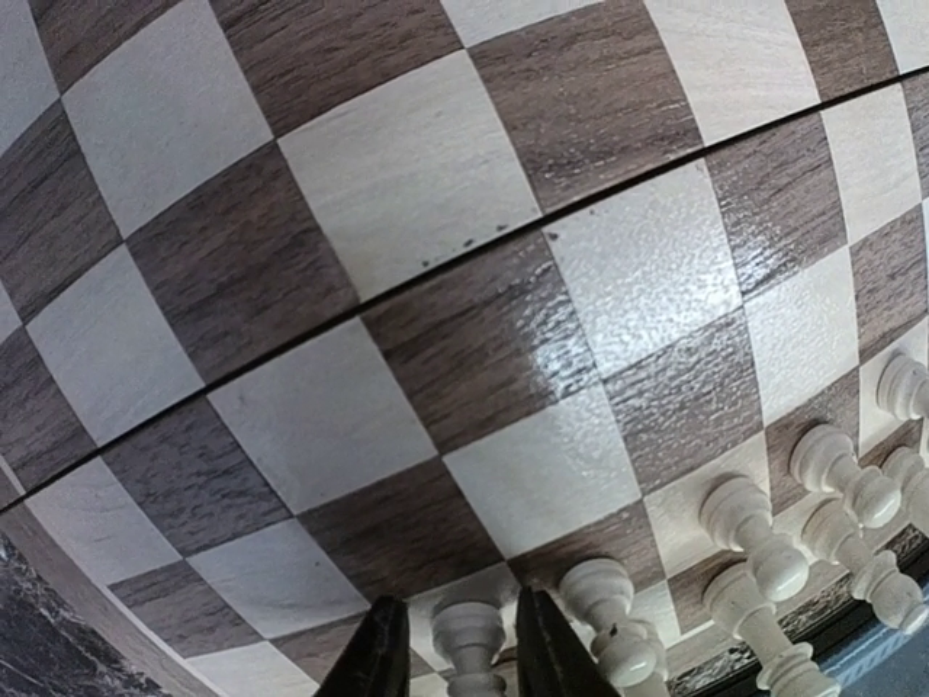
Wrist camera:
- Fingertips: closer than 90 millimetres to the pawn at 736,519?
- yep
